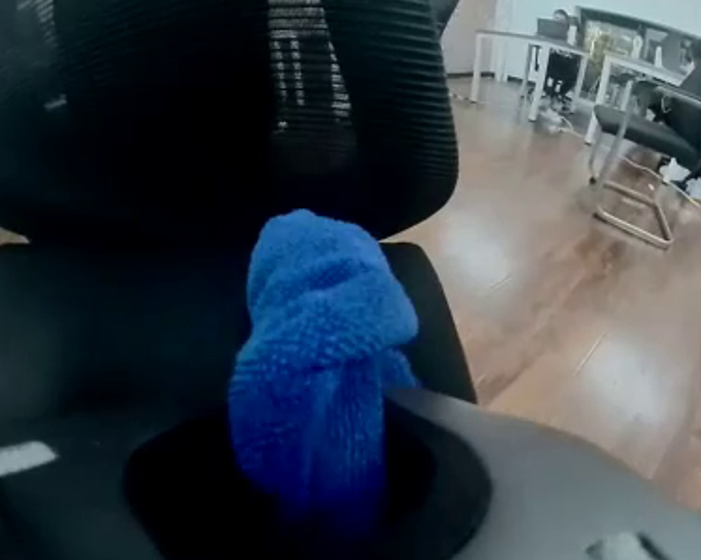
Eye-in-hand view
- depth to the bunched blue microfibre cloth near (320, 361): 7 centimeters.
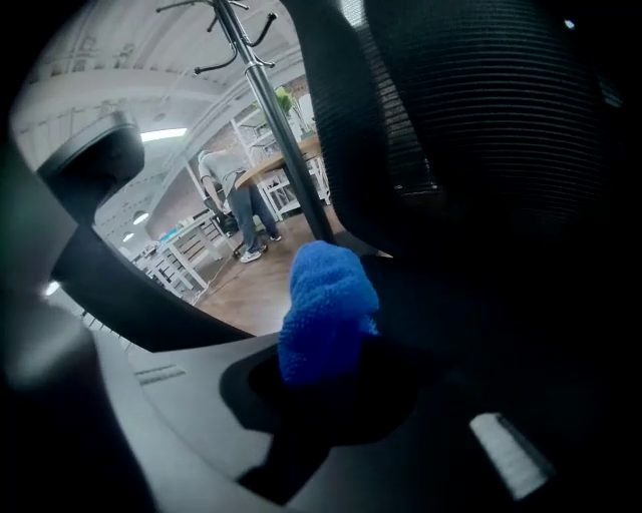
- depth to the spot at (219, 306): 120 centimeters.
